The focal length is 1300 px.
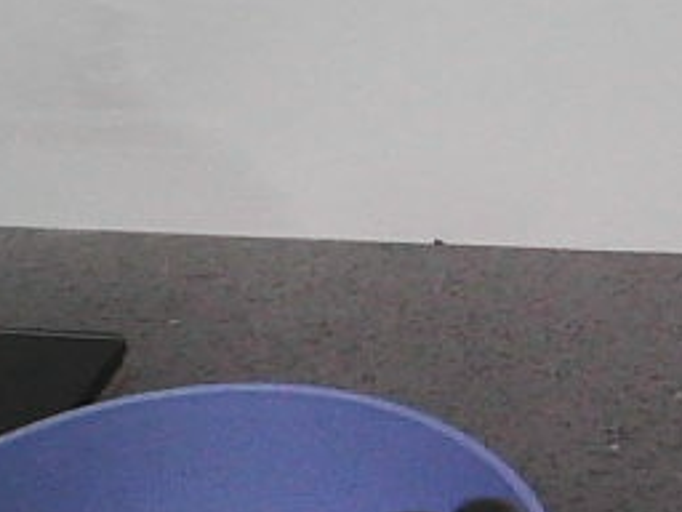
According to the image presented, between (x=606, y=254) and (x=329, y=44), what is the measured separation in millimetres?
147

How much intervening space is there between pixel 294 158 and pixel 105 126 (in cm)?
8.5

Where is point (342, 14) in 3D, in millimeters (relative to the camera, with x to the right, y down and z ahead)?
(1, -100, 544)

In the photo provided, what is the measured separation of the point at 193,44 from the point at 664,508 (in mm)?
289

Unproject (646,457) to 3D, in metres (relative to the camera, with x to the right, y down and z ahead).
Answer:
(0.099, 0.065, 0.415)

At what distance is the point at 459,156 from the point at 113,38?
156mm

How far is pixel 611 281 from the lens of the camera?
0.524m

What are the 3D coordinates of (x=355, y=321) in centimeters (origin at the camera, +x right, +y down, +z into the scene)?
(0.6, 2.5, 50.7)

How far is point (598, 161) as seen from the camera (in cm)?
55.2

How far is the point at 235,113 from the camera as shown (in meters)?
0.573

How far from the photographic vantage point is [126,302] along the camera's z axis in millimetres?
531

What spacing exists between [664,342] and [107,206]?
264 millimetres

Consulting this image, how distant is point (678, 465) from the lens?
1.344 ft

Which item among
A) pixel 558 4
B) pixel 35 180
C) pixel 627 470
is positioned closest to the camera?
pixel 627 470

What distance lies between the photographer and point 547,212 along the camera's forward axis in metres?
0.567

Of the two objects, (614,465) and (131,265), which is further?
(131,265)

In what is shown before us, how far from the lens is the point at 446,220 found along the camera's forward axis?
0.578 m

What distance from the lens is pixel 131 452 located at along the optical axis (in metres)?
0.328

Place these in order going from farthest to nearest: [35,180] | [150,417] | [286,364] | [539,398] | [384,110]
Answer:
1. [35,180]
2. [384,110]
3. [286,364]
4. [539,398]
5. [150,417]

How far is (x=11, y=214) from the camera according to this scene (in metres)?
0.615

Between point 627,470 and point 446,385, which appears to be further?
point 446,385

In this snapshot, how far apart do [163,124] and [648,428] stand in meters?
0.262
